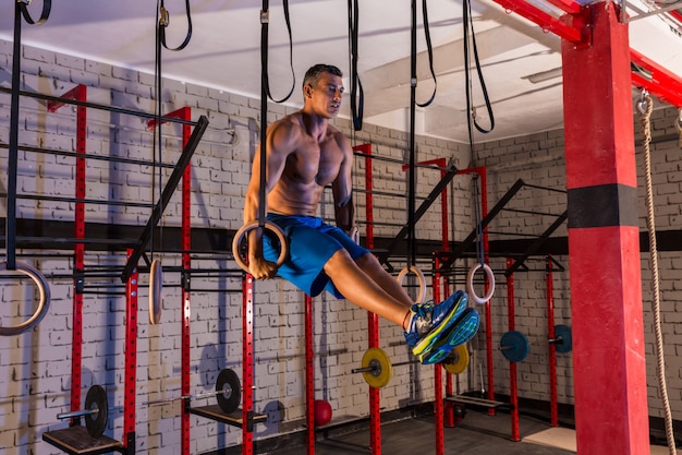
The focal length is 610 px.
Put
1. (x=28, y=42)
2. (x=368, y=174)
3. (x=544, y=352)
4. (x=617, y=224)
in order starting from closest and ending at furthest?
(x=617, y=224) < (x=28, y=42) < (x=368, y=174) < (x=544, y=352)

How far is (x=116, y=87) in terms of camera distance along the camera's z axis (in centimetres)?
491

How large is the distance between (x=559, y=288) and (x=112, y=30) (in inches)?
214

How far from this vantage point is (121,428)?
4750mm

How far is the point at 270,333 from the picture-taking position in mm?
5727

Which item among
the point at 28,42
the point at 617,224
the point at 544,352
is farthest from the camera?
the point at 544,352

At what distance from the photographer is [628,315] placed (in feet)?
10.1

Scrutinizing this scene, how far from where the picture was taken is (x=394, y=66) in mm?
5348

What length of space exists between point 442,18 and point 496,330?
4.66 meters

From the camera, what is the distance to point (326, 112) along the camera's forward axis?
271 centimetres

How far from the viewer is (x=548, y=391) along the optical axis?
23.7 ft

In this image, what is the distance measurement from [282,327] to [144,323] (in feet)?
4.55

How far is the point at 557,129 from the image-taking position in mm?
7328

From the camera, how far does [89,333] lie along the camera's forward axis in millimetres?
4617

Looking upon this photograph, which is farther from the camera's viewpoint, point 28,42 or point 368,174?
point 368,174

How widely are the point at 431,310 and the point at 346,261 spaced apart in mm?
403

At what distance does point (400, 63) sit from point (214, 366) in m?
3.07

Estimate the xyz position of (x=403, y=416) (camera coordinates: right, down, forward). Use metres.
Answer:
(0.71, 2.13, 6.93)

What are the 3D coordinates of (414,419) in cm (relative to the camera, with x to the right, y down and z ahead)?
(84, 218, 697)

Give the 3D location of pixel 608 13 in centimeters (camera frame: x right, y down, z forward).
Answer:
(140, -112, 321)

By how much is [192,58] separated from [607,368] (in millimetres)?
3718

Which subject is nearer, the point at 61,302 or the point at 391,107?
the point at 61,302

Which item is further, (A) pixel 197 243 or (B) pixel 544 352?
(B) pixel 544 352
